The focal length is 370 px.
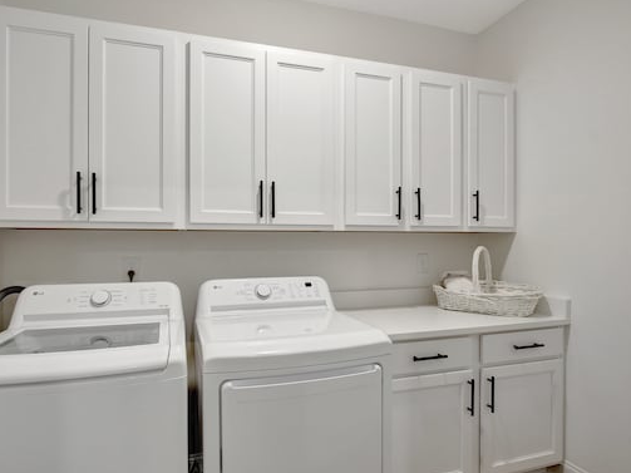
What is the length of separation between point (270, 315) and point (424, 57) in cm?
198

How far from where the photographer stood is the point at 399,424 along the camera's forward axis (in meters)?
1.64

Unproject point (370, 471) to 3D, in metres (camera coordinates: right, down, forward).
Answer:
(0.20, 0.87, 1.36)

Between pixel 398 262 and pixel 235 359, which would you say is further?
pixel 398 262

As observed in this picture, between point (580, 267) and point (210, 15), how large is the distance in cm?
237

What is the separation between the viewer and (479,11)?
2359 millimetres

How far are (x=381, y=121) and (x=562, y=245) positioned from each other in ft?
3.85

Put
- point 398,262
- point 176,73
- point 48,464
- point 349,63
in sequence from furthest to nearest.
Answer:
point 398,262 → point 349,63 → point 176,73 → point 48,464

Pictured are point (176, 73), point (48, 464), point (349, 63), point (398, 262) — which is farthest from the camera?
point (398, 262)

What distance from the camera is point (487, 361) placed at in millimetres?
1811

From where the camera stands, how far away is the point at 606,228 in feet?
5.98

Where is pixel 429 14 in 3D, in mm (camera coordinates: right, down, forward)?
(713, -1399, 2372)

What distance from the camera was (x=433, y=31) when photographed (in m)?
2.52

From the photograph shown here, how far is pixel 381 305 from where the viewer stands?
232 cm

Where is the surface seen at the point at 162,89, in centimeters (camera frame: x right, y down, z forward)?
(-68, -65, 160)

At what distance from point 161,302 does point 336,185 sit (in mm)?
1017

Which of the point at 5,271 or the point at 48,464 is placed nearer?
the point at 48,464

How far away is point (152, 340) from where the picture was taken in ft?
4.14

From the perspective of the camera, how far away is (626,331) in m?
1.74

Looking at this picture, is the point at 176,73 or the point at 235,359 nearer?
the point at 235,359

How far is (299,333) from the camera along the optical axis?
1.41 meters

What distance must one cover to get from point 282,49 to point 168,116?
2.11 ft

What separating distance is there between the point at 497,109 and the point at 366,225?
1117 mm
